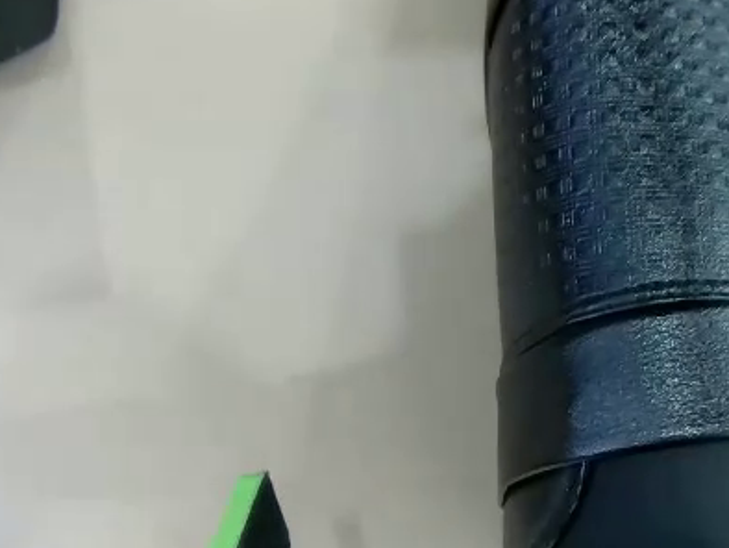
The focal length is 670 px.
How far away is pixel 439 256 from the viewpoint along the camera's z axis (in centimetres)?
17.6

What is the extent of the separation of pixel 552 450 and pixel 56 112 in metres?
0.160

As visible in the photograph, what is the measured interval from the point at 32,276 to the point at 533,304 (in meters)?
0.154

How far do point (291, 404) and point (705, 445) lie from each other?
0.125 m

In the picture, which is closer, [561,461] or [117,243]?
[561,461]

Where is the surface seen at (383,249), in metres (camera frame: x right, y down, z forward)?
(0.005, -0.007, 0.177)

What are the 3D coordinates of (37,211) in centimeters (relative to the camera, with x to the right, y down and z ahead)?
(-9.9, -1.8, 18.6)

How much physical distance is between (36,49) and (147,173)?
0.053m

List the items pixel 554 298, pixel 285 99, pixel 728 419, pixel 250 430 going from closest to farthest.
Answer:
pixel 728 419 < pixel 554 298 < pixel 285 99 < pixel 250 430

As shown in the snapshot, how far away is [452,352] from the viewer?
182mm

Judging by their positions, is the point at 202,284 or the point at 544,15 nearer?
the point at 544,15

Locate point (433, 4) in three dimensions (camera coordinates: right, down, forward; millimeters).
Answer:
(16, -68, 160)

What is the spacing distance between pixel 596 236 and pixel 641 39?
0.124 ft

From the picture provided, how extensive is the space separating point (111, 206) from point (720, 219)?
0.510ft

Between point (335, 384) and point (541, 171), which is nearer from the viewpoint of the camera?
point (541, 171)

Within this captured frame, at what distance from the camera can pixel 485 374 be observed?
18.3 centimetres

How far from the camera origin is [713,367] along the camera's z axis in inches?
3.67

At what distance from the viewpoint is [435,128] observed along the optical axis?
0.168 meters

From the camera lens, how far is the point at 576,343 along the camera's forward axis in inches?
4.13

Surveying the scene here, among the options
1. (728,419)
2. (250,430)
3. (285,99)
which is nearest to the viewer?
(728,419)

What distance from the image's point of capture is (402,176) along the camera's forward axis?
6.77 inches

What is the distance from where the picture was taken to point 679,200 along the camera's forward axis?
0.336 ft

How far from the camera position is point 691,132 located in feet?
0.340
